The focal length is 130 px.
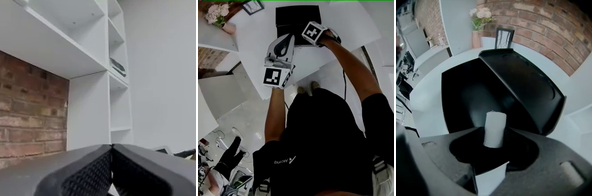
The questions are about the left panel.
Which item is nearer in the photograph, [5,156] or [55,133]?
[5,156]

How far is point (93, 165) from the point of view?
3.42 inches

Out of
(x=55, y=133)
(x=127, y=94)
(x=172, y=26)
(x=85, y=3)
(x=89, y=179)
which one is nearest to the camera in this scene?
(x=89, y=179)

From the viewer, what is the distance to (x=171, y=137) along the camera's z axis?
3.131 feet

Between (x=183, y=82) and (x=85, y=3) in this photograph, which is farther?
(x=183, y=82)

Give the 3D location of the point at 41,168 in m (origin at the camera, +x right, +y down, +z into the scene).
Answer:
(-0.033, 0.042, 0.074)

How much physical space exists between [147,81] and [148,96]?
13.6 centimetres

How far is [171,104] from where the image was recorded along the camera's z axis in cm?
98.6

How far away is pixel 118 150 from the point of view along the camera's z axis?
0.102m

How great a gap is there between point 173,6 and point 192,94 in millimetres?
947

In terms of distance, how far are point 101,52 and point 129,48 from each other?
76.7 cm

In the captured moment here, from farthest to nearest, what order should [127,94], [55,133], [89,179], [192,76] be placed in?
[192,76], [127,94], [55,133], [89,179]

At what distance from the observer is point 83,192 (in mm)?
78

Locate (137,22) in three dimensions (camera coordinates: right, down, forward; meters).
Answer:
(0.423, -0.810, 1.261)

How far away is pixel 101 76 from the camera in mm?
608

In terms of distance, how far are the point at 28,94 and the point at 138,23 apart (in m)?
1.266

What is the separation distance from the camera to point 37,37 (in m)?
0.361

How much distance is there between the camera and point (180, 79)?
0.971 m

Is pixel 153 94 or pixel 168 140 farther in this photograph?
pixel 153 94

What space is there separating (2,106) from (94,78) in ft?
1.335

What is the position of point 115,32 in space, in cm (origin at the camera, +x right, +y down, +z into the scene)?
(10.9, -42.6, 80.0)

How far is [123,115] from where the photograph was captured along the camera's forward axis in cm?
82.0

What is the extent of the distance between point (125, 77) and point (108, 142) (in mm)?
415
